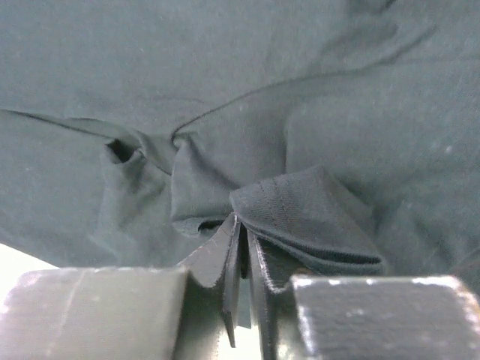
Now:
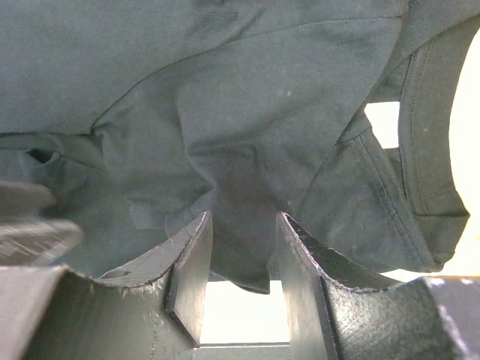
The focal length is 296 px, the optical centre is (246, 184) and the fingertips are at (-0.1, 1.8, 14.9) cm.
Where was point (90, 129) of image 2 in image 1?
[171, 134]
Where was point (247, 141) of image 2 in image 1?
[366, 195]
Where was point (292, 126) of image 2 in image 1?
[435, 191]
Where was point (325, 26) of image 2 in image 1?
out of view
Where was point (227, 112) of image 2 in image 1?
[351, 153]
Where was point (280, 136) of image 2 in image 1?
[412, 200]
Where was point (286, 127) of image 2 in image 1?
[426, 191]
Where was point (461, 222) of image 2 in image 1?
out of view
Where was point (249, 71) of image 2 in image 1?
[394, 107]
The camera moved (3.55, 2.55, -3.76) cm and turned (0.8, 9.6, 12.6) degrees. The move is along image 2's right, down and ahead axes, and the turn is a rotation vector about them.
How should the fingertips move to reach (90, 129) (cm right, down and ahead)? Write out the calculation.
In image 1: (171, 134)
Lens distortion: small
Corrected for the turn = (171, 134) rotated by (-0.8, -9.6, -12.6) degrees = (106, 160)
Parallax in y = 160 - 129 = 31 px
Pixels from centre = 160 - 184 = -24 px
Depth = (focal length * move down - pixels from centre * move ahead) / parallax = (296 * 2.55 - (-24) * (-3.76)) / 31 = (754.8 - 90.24) / 31 = 664.56 / 31 = 21.4 cm
Right of the camera = (x - centre x) * depth / focal length = (90 - 246) * 21.4 / 296 = -11.3 cm
Down from the camera = (y - centre y) * depth / focal length = (129 - 184) * 21.4 / 296 = -4.0 cm
From the fingertips = (right, down, depth) - fingertips = (-11.3, -4.0, 21.4) - (-0.1, 1.8, 14.9) = (-11.2, -5.8, 6.5) cm
Between the fingers? no
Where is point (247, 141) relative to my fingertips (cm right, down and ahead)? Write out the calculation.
In image 1: (366, 195)
Lens distortion: small
Corrected for the turn = (366, 195) rotated by (-0.8, -9.6, -12.6) degrees = (312, 179)
Parallax in x = 312 - 247 = 65 px
Pixels from centre = 312 - 246 = 66 px
Depth = (focal length * move right - pixels from centre * move ahead) / parallax = (296 * 3.55 - 66 * (-3.76)) / 65 = (1050.8 - (-248.16)) / 65 = 1298.96 / 65 = 20.0 cm
Right of the camera = (x - centre x) * depth / focal length = (247 - 246) * 20.0 / 296 = 0.1 cm
Down from the camera = (y - centre y) * depth / focal length = (141 - 184) * 20.0 / 296 = -2.9 cm
From the fingertips = (right, down, depth) - fingertips = (0.1, -2.9, 20.0) - (-0.1, 1.8, 14.9) = (0.2, -4.7, 5.1) cm
Between the fingers? no
